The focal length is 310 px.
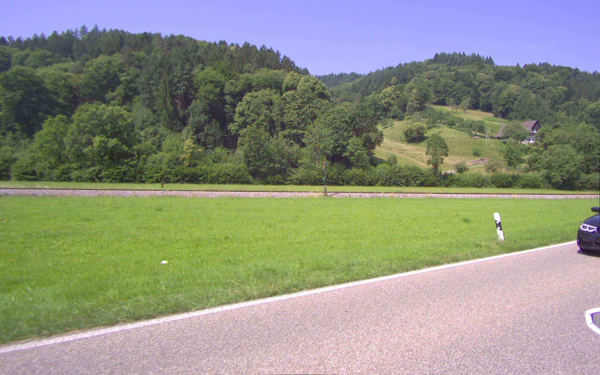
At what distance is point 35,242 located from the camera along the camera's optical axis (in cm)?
991

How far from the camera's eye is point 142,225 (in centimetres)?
1440

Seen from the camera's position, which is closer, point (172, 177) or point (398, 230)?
point (398, 230)

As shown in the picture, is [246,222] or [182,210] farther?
[182,210]

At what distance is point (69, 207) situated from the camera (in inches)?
833

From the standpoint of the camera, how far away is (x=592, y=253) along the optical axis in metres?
7.48

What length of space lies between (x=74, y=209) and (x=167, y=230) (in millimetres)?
11249

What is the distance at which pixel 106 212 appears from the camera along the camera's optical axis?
1844 cm

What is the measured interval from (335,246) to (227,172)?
6519cm

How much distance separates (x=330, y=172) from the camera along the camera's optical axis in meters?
78.9

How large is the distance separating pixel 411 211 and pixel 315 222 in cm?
1058

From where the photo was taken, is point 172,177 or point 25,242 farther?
point 172,177

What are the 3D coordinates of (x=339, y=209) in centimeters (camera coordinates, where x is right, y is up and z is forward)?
(295, -150, 2438)

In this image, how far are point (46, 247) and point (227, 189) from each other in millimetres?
32689

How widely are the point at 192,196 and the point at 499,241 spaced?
33.2 m

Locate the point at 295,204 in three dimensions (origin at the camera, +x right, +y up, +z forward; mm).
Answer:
(-594, -1252, 26599)

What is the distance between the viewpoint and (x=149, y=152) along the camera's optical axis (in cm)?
7185

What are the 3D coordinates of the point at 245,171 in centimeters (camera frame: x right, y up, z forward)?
(-1385, 436, 7486)

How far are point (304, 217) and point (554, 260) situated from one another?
12.8 m

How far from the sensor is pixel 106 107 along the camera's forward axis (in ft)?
225

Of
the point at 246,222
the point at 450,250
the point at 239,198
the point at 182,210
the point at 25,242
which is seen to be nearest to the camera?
the point at 450,250

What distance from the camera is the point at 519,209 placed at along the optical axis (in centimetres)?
2624

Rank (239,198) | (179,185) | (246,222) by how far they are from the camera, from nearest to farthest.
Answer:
1. (246,222)
2. (239,198)
3. (179,185)
